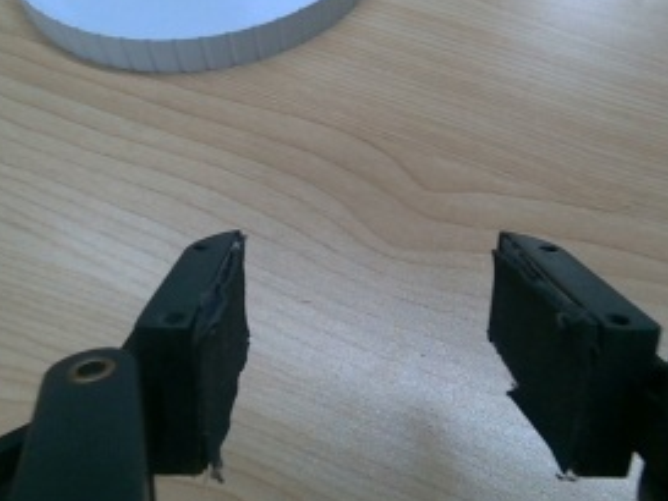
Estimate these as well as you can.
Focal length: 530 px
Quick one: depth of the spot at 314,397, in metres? 0.14 metres.
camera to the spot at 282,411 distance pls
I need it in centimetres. 14 centimetres.
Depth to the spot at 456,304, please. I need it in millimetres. 158 millimetres.
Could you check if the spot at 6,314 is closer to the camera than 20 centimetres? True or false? True.
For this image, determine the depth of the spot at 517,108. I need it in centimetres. 20 centimetres.
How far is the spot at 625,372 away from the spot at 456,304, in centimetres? 9 centimetres.
